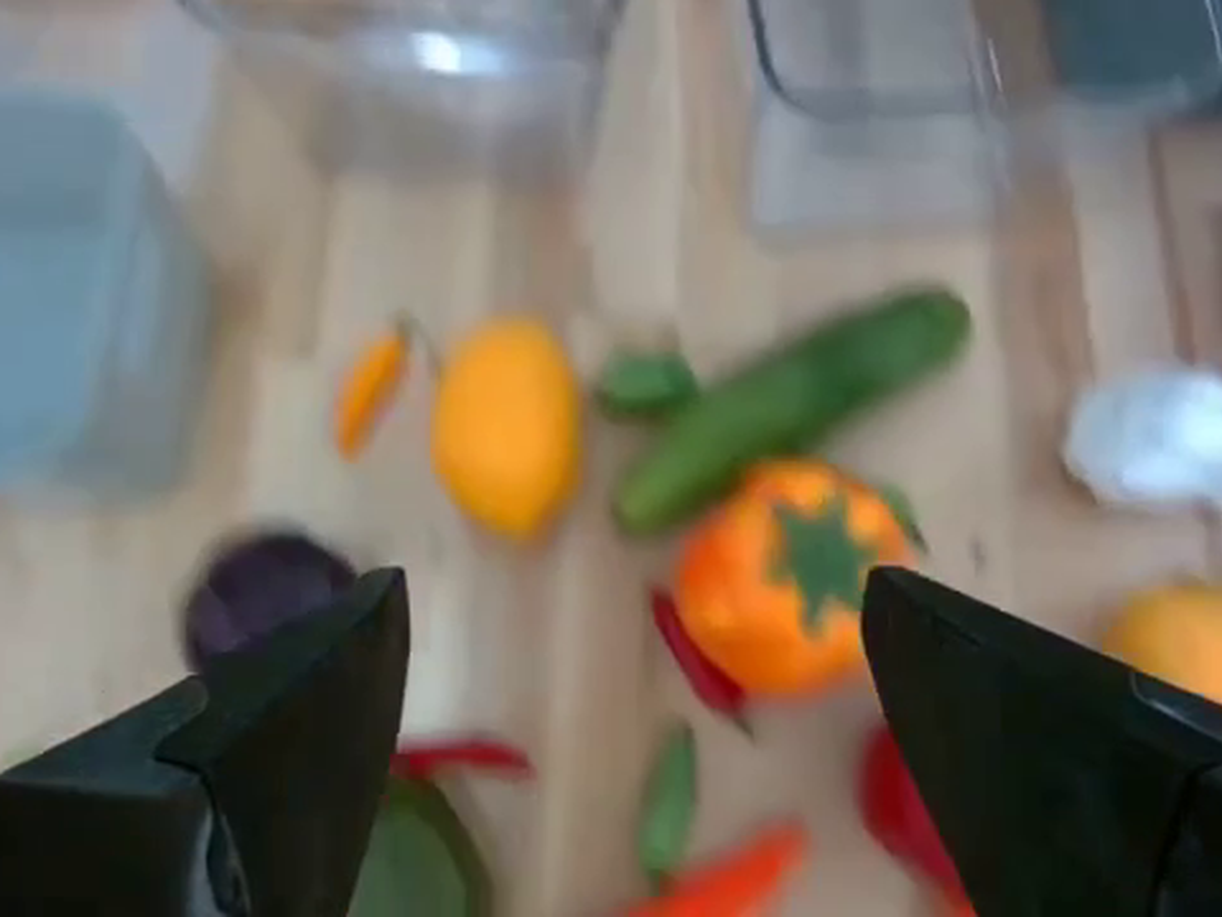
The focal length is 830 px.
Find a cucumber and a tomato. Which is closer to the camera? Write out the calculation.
Cucumber: at (795, 403), depth ≈ 30.7 cm
Tomato: at (782, 574), depth ≈ 26.4 cm
Compare the depths: 26.4 < 30.7
Closer: tomato
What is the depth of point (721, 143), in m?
0.37
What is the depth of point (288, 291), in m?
0.36
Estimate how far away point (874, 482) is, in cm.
33.3
